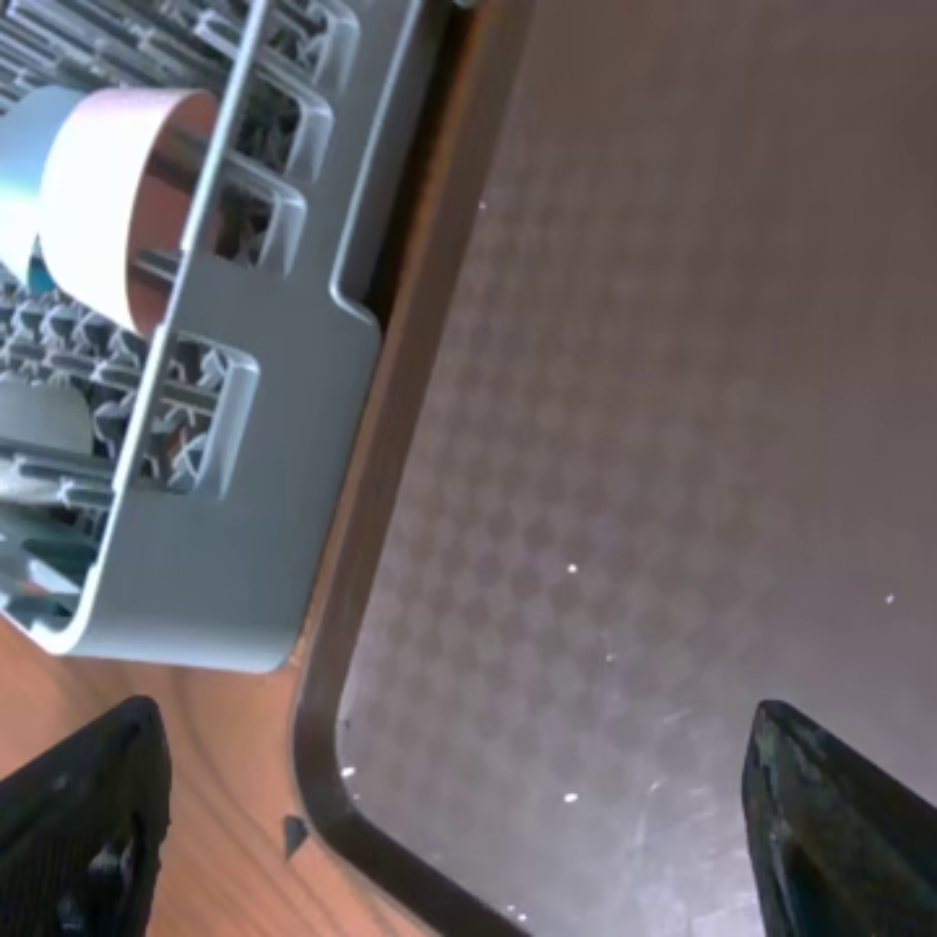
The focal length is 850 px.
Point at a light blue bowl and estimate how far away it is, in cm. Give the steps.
Pixel: (3, 183)
Edges: (6, 265), (32, 93)
Apparent span = √((32 − 6)² + (265 − 93)²) = 174 px
Physical span ≈ 9.0 cm
Depth = focal length × physical span / apparent span = 850 × 9.0 / 174 = 44.0 cm
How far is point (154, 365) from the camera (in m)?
0.317
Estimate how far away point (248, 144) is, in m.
0.334
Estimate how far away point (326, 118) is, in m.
0.348
